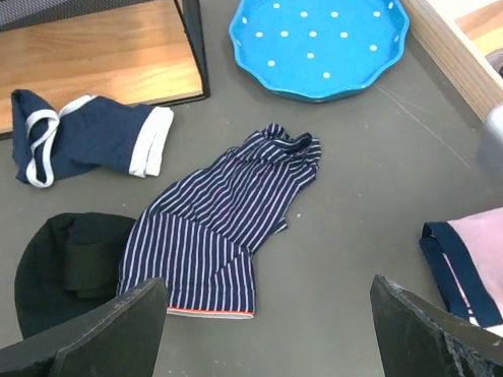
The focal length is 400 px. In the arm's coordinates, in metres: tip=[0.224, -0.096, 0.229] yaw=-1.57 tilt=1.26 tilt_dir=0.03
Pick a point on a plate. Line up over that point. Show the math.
Plate: at (320, 38)
Where the gripper would land: (293, 350)
Error right in the image: about 0.041 m
Error up in the image: about 0.342 m
Image right, in the arm's axes = (cos(yaw), sin(yaw)) = (cos(-1.57), sin(-1.57)) = (0.001, -1.000)
Image up, in the arm's axes = (-sin(yaw), cos(yaw)) = (1.000, 0.001)
Move = error right * image right + error up * image up = 0.041 * (0.001, -1.000) + 0.342 * (1.000, 0.001) = (0.342, -0.041) m
Target = tip + move = (0.224, -0.096) + (0.342, -0.041) = (0.566, -0.137) m
Length of the move = sqrt(0.342^2 + (-0.041)^2) = 0.344 m
Already lined up (within 0.02 m)? 0.344 >= 0.02, so no
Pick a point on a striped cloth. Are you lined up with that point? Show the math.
Striped cloth: at (213, 231)
Where the gripper would land: (293, 350)
Error right in the image: about -0.072 m
Error up in the image: about 0.108 m
Image right, in the arm's axes = (cos(yaw), sin(yaw)) = (cos(-1.57), sin(-1.57)) = (0.001, -1.000)
Image up, in the arm's axes = (-sin(yaw), cos(yaw)) = (1.000, 0.001)
Move = error right * image right + error up * image up = -0.072 * (0.001, -1.000) + 0.108 * (1.000, 0.001) = (0.108, 0.072) m
Target = tip + move = (0.224, -0.096) + (0.108, 0.072) = (0.332, -0.024) m
Length of the move = sqrt(0.108^2 + 0.072^2) = 0.130 m
Lined up (within 0.02 m)? 0.130 >= 0.02, so no
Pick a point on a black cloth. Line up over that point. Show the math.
Black cloth: at (66, 271)
Where the gripper would land: (293, 350)
Error right in the image: about -0.182 m
Error up in the image: about 0.057 m
Image right, in the arm's axes = (cos(yaw), sin(yaw)) = (cos(-1.57), sin(-1.57)) = (0.001, -1.000)
Image up, in the arm's axes = (-sin(yaw), cos(yaw)) = (1.000, 0.001)
Move = error right * image right + error up * image up = -0.182 * (0.001, -1.000) + 0.057 * (1.000, 0.001) = (0.057, 0.182) m
Target = tip + move = (0.224, -0.096) + (0.057, 0.182) = (0.281, 0.086) m
Length of the move = sqrt(0.057^2 + 0.182^2) = 0.191 m
Already lined up (within 0.02 m)? 0.191 >= 0.02, so no
